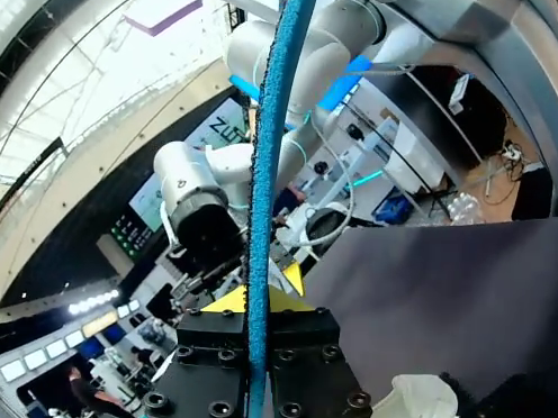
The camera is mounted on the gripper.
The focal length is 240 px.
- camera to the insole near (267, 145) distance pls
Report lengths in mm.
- ~65 millimetres
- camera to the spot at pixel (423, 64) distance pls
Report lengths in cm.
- ~39.4 centimetres
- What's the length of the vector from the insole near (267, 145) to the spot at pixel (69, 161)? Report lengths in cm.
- ~623.1 centimetres
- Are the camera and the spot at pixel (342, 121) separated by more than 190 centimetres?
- Yep
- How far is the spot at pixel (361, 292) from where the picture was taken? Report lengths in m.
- ~0.543 metres
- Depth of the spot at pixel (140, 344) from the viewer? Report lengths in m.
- ~4.413 metres
